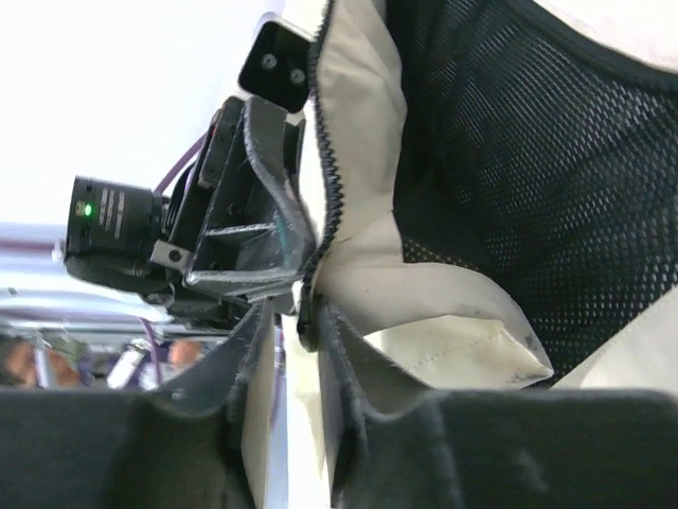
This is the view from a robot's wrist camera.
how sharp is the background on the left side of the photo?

blurry and out of focus

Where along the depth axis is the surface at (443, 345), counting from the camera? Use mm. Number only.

138

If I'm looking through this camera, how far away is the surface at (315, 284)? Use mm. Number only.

147

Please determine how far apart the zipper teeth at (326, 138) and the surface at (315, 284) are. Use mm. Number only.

50

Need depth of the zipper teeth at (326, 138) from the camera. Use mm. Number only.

156

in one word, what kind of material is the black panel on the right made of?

mesh

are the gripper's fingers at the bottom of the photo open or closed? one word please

closed

